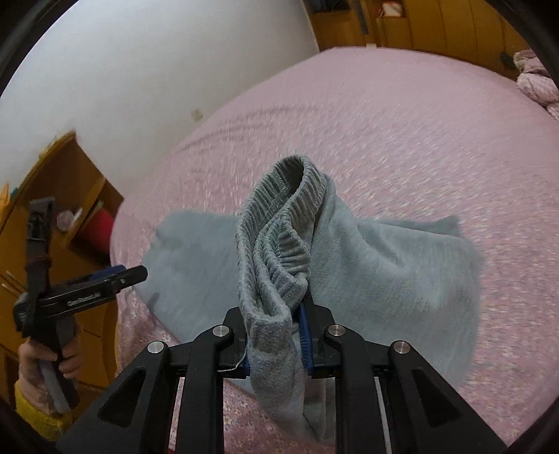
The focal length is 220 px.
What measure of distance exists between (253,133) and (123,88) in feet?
4.273

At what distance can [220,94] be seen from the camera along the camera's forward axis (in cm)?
145.5

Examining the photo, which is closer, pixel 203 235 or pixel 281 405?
pixel 281 405

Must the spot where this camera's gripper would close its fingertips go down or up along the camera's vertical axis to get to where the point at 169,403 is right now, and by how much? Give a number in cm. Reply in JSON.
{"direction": "down", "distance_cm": 2.3}

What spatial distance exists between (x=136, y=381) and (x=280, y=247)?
0.093 meters

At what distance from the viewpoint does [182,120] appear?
4.277 ft

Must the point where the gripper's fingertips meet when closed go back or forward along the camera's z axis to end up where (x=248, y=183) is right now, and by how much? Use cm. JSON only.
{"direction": "forward", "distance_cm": 14.6}

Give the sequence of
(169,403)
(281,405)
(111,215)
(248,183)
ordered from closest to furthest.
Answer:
(169,403) < (281,405) < (248,183) < (111,215)

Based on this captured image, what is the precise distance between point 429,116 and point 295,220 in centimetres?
34.6

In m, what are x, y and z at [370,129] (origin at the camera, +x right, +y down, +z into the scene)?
(0.134, -0.155, 0.263)

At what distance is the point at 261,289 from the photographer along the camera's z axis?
92mm

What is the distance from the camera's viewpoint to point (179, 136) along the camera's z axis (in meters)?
1.335

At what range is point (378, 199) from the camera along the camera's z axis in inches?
7.54

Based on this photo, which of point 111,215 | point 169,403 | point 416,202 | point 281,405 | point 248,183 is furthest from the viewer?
point 111,215

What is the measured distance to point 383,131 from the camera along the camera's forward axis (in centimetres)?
25.4

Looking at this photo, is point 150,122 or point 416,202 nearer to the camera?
point 416,202

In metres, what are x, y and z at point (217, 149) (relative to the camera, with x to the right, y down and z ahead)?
(-0.111, -0.159, 0.360)

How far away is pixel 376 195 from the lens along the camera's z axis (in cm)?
19.6

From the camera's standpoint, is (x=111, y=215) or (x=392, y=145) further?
(x=111, y=215)

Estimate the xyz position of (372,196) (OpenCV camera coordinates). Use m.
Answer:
(0.092, -0.039, 0.195)

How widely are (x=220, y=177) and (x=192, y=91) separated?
1.490 meters

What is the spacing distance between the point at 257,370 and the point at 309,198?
9.5cm

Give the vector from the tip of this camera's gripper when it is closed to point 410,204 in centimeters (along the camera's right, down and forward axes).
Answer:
(12.7, -6.7, 5.0)

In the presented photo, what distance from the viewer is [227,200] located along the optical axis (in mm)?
269

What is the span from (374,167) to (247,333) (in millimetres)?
218

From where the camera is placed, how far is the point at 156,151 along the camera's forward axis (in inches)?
48.44

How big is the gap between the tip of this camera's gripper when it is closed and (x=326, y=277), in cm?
3.5
